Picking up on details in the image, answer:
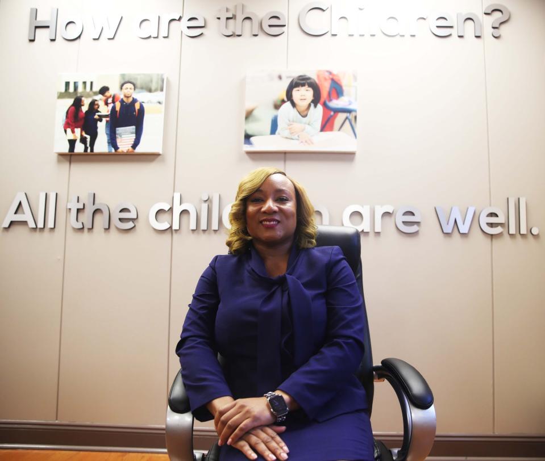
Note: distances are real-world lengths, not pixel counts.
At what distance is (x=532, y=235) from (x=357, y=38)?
170 centimetres

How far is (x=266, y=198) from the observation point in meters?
1.42

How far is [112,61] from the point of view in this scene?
238cm

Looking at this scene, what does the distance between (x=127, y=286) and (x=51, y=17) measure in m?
1.94

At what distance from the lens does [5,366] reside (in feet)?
7.51

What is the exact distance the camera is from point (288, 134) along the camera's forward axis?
225 cm

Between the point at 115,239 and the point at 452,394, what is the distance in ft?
7.72

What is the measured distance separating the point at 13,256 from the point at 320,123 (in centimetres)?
223

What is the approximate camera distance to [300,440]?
107 centimetres

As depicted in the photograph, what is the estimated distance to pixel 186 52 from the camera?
2.35m

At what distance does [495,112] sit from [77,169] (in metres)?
2.78

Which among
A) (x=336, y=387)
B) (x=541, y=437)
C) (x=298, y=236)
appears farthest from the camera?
(x=541, y=437)

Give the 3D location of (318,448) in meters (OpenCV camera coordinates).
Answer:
(0.14, 0.65, 1.03)

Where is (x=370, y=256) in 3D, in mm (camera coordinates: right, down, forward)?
(621, 168, 2213)

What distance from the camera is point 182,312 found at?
2.23 meters

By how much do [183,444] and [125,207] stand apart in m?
1.67

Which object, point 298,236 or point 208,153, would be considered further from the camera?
point 208,153

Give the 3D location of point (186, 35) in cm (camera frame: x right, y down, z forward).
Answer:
(-58, -132, 235)

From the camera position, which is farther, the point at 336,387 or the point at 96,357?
the point at 96,357

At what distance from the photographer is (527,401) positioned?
2135mm

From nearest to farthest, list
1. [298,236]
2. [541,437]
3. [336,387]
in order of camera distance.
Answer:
[336,387], [298,236], [541,437]

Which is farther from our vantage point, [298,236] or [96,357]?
[96,357]

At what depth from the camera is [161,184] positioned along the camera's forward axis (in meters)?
2.30
